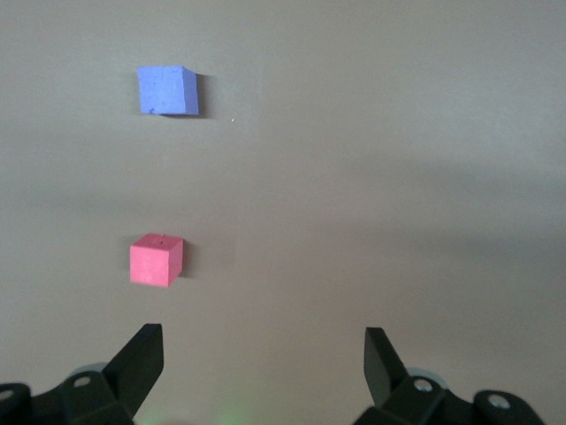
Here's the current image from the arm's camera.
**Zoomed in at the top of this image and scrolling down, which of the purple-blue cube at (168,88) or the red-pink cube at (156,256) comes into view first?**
The purple-blue cube

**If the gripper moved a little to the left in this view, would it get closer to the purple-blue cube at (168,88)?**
Yes

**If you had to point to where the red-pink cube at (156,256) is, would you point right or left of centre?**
Left

